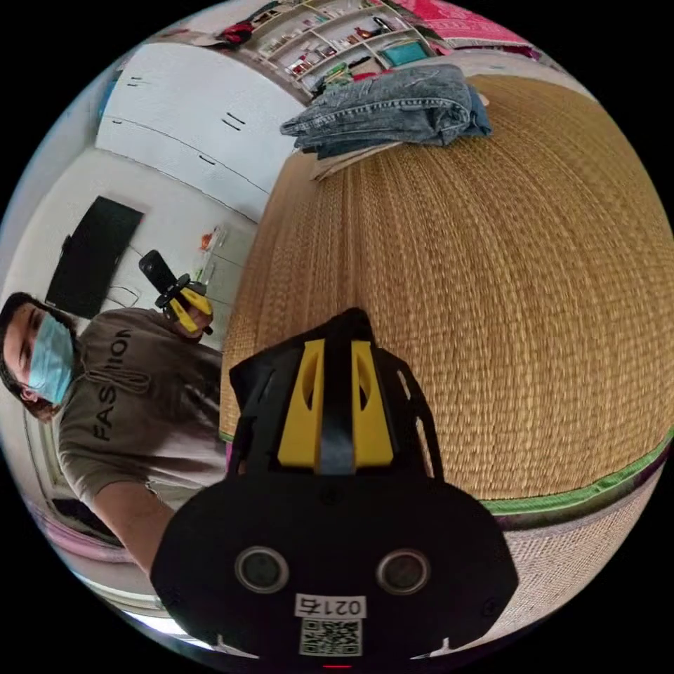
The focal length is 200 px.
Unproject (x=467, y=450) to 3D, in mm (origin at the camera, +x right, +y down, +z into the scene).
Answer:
(107, 88, 134)

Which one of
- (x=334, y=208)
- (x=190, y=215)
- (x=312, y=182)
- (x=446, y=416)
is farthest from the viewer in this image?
(x=190, y=215)

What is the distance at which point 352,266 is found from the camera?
0.254 metres

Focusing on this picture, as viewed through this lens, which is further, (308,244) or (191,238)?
(191,238)

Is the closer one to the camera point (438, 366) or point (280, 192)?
point (438, 366)

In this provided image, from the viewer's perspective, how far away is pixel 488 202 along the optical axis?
0.507 ft

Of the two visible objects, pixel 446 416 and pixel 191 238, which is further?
pixel 191 238

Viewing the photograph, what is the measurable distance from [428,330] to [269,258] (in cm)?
37.9

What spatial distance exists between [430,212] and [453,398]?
213 mm

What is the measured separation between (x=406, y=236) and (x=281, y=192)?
51.8 cm

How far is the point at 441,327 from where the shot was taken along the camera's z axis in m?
0.172

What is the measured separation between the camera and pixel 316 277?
0.294 meters

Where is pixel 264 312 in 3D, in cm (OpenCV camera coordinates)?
(-14.3, -6.3, 36.2)

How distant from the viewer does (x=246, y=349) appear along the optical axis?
1.218 feet

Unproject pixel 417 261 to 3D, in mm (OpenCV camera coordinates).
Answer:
(85, -91, 200)

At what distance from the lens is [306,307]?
291 mm

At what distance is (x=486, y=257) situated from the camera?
0.504ft

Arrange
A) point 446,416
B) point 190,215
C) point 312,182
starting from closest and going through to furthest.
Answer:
1. point 446,416
2. point 312,182
3. point 190,215

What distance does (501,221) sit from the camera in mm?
145

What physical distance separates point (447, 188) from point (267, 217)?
0.499 metres

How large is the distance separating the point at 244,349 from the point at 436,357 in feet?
1.137

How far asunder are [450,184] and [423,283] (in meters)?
0.155

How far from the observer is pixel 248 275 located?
45.5 cm
